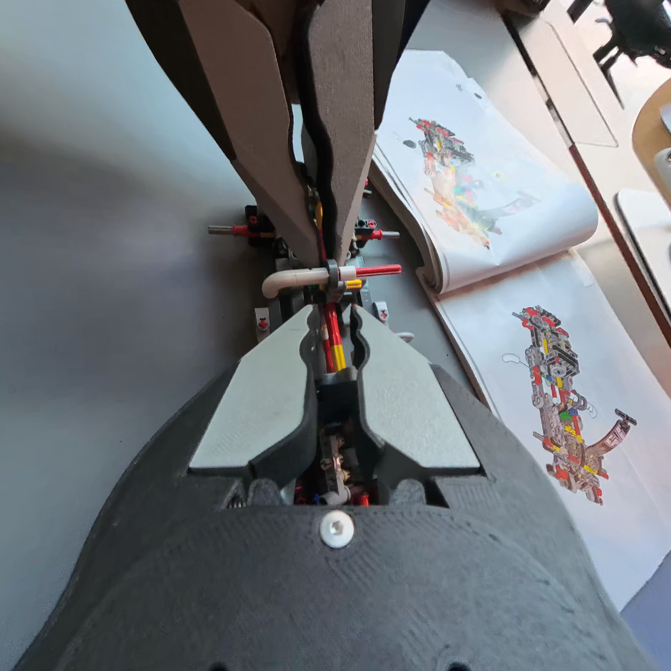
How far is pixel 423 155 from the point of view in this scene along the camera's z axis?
0.251 meters

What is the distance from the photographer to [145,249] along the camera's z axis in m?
0.179

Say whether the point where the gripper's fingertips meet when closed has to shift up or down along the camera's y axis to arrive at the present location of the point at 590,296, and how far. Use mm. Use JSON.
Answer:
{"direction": "up", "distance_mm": 24}

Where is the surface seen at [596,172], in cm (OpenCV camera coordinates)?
(33.1, -20.6, 35.7)

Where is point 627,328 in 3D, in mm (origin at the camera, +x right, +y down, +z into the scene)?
(293, -7, 282)

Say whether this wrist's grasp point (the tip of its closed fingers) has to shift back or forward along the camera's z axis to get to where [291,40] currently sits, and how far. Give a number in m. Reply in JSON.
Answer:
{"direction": "back", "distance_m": 0.042}

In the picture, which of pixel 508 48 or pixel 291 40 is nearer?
pixel 291 40

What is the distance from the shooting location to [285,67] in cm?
11.8

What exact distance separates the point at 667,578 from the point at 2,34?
24.18 inches

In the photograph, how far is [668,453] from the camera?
0.794 ft

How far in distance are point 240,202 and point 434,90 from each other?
0.847 ft

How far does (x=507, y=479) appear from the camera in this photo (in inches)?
2.43

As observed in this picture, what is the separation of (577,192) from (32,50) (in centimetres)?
45.1

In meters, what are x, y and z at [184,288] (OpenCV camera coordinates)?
(-0.096, -0.030, 0.178)

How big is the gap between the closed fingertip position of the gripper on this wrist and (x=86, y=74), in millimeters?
255

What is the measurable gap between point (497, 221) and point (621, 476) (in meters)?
0.226

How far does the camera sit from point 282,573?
0.044 metres

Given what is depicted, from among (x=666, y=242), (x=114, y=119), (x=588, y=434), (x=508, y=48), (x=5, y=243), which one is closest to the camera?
(x=5, y=243)

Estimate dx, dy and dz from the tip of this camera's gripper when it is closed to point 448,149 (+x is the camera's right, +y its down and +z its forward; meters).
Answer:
(0.108, -0.163, 0.115)

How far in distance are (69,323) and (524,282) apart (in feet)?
1.098

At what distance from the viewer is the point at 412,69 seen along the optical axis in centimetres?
30.7

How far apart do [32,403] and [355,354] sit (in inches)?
6.46

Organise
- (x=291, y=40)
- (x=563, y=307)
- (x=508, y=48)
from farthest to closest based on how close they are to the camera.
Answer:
(x=508, y=48)
(x=563, y=307)
(x=291, y=40)

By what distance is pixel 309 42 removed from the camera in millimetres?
97

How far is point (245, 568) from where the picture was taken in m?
0.045

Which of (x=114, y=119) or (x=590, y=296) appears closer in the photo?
(x=114, y=119)

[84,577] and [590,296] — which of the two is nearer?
[84,577]
